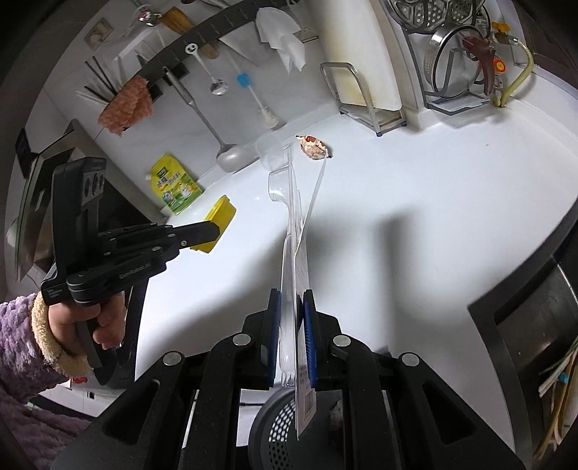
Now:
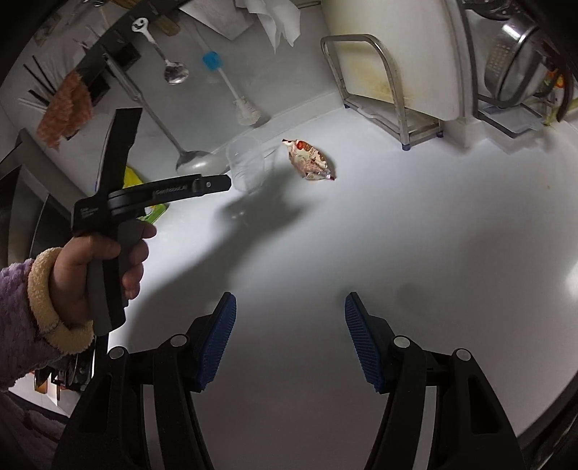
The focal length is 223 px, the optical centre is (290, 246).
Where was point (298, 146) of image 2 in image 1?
[307, 140]
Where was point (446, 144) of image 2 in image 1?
[407, 129]
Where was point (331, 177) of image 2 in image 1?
[329, 156]
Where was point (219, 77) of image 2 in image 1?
[249, 92]
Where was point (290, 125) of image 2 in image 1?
[301, 128]
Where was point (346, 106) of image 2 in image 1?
[341, 112]
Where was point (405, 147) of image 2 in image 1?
[378, 134]
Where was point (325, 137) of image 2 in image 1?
[326, 134]
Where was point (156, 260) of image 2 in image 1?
hidden
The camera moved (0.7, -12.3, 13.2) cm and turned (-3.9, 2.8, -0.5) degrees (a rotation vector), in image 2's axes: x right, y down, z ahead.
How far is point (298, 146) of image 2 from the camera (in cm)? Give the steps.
In image 1: (307, 140)
Lens distortion: too large to triangulate
Depth by eye ≈ 33.2 cm
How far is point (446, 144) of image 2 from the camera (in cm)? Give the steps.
In image 1: (407, 129)
Lens distortion: too large to triangulate
Depth by eye ≈ 23.9 cm
